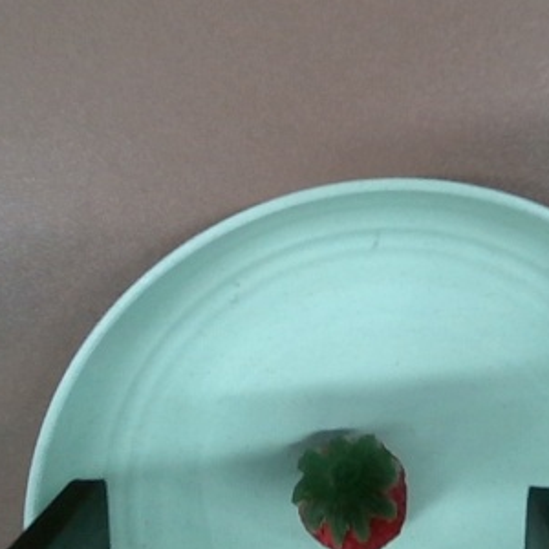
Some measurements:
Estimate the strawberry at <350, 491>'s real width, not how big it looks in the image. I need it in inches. Maybe 1.2 inches.
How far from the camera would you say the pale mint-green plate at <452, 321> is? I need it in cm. It's roughly 20.6 centimeters from the lens.
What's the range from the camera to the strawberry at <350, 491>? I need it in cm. I'd estimate 18.6 centimeters.
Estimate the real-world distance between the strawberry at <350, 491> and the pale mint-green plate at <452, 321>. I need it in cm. That's roughly 5.6 centimeters.
